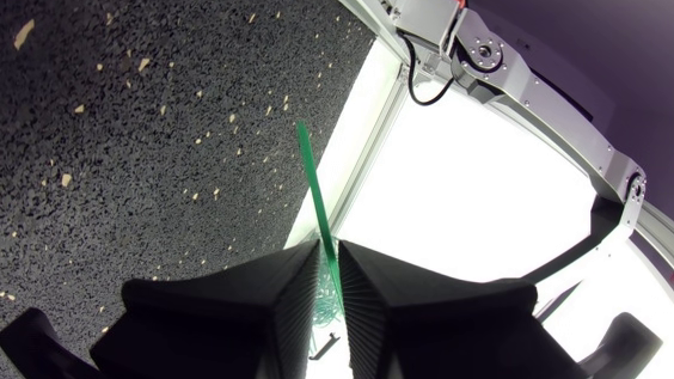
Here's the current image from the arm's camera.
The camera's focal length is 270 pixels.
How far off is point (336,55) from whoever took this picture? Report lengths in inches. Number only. 9.3
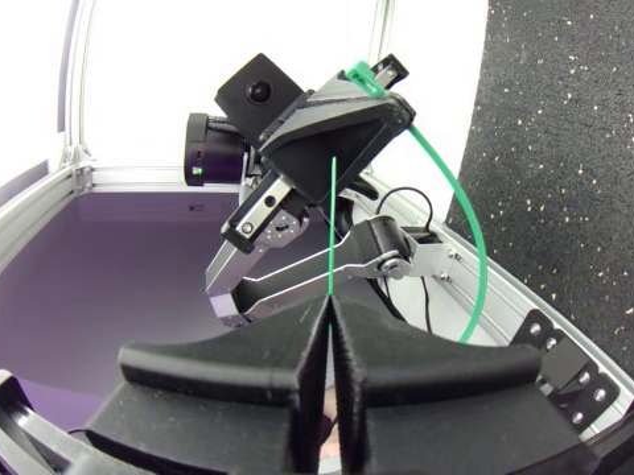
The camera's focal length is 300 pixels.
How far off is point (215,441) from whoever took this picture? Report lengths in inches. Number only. 1.2
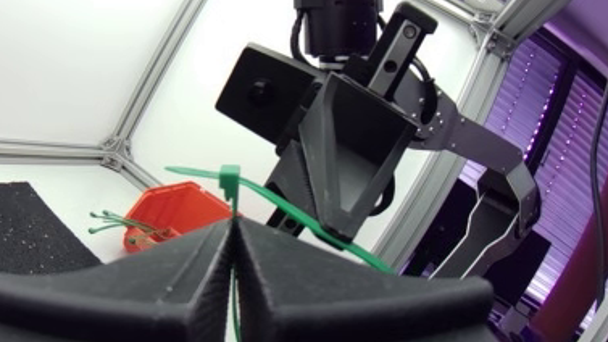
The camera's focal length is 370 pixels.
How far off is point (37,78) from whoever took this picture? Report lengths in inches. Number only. 22.1
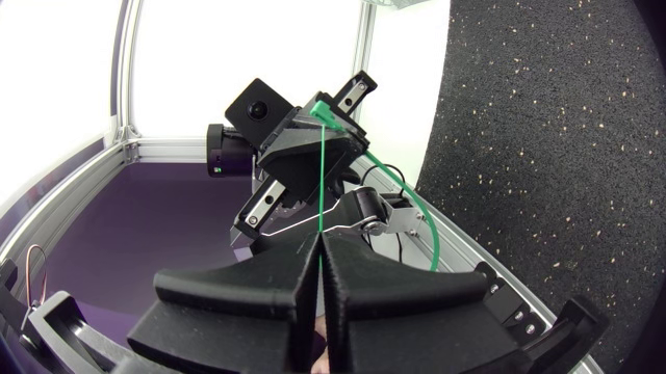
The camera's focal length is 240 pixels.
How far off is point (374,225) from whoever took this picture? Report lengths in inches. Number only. 15.4
